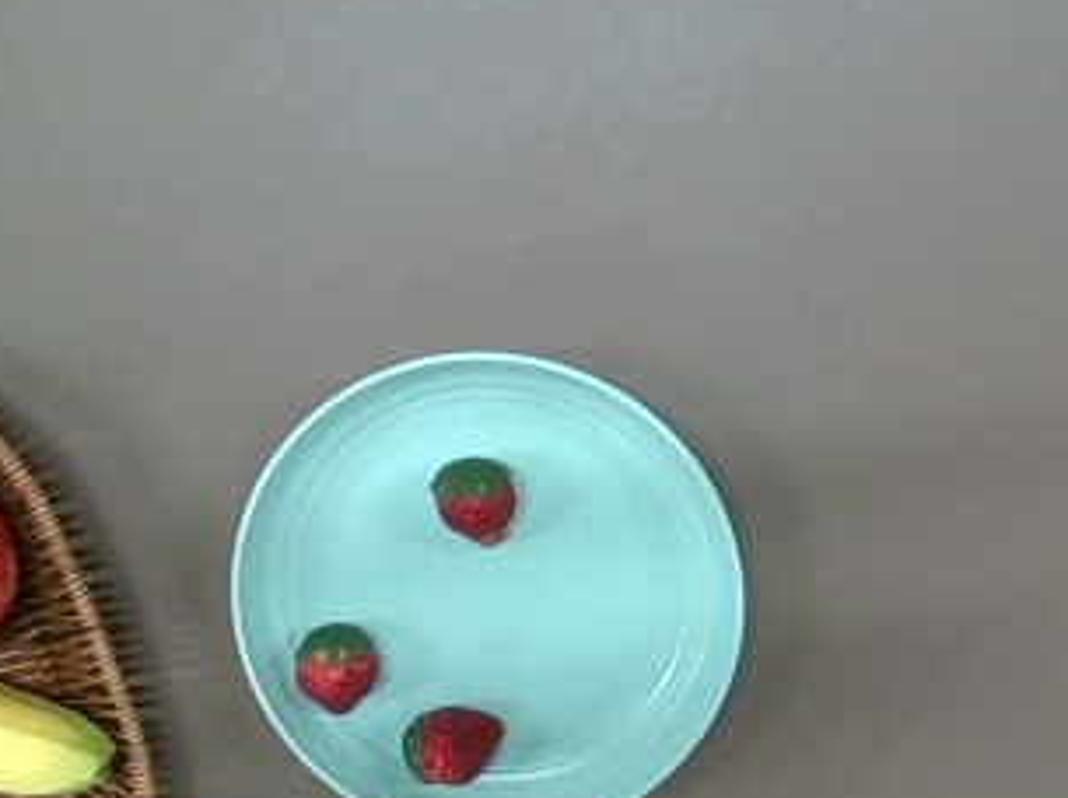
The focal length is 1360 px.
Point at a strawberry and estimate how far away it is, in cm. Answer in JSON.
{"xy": [449, 743], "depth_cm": 53.1}
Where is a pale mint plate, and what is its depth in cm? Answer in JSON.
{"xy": [590, 628], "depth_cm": 54.9}
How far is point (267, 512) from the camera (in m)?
0.518
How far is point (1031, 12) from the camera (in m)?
0.499
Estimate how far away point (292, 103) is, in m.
0.503
